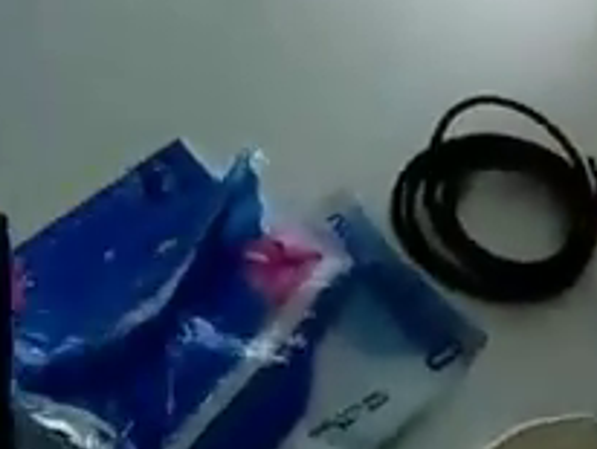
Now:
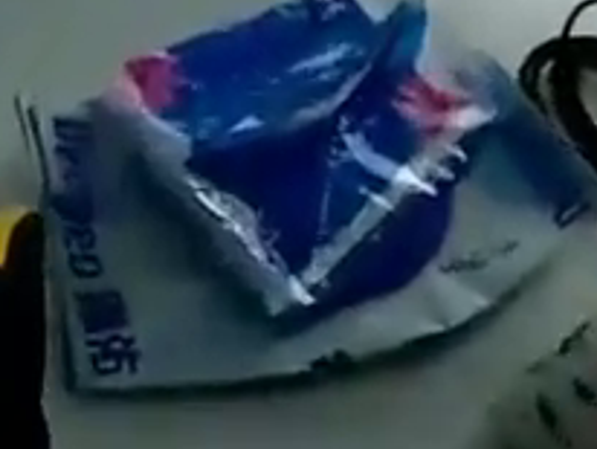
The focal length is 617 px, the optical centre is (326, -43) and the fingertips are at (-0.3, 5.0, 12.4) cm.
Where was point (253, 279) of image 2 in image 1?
out of view
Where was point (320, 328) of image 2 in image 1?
out of view
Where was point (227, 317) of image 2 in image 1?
out of view
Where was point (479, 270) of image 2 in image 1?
[348, 429]
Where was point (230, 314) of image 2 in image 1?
out of view
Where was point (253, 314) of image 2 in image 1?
out of view
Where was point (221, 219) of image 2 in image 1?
[59, 431]
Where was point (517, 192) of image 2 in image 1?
[386, 340]
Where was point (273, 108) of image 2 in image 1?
[100, 316]
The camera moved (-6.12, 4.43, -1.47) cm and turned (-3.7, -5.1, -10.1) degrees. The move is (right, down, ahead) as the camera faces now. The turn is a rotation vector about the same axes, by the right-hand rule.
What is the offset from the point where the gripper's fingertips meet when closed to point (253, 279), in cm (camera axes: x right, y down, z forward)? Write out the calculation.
Same point in image 1: out of view, so can't triangulate
Estimated depth ~ 16.3 cm
Right of the camera ~ -2.2 cm
Down from the camera ~ 9.5 cm
From the fingertips = (right, down, depth) - fingertips = (-2.2, 9.5, 16.3) - (-0.3, 5.0, 12.4) = (-1.9, 4.5, 3.9) cm
Between the fingers? no
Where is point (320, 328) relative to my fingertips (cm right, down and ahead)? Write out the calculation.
Same point in image 1: out of view, so can't triangulate
Estimated depth ~ 17.1 cm
Right of the camera ~ -0.2 cm
Down from the camera ~ 11.9 cm
From the fingertips = (right, down, depth) - fingertips = (-0.2, 11.9, 17.1) - (-0.3, 5.0, 12.4) = (0.1, 6.9, 4.7) cm
Between the fingers? no
